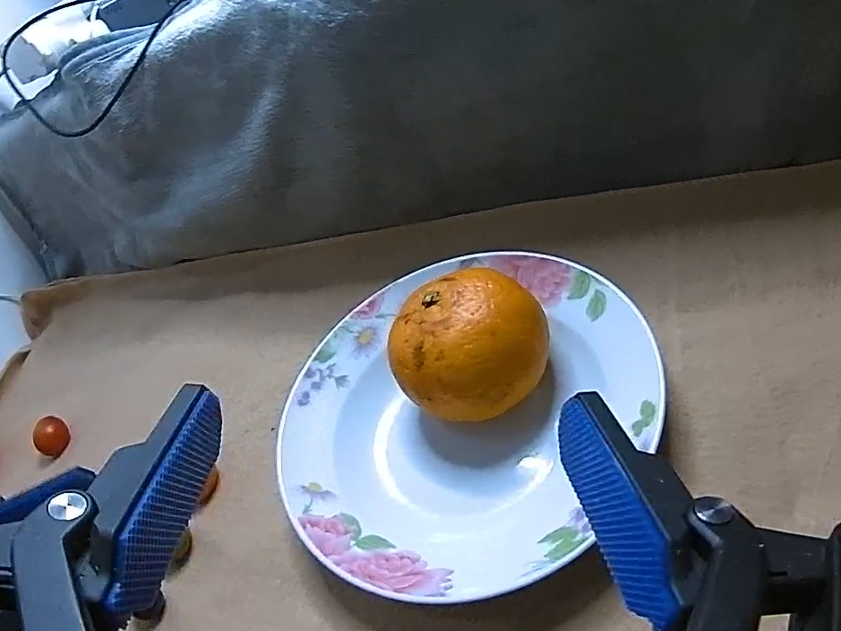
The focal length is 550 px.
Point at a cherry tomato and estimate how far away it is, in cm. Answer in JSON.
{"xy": [50, 432], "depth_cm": 36.1}
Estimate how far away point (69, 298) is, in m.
0.504
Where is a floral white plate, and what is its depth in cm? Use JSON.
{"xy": [424, 509], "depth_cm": 22.8}
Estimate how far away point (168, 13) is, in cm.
32.2
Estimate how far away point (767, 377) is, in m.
0.198
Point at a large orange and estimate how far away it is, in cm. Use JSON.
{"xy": [468, 348], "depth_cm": 22.0}
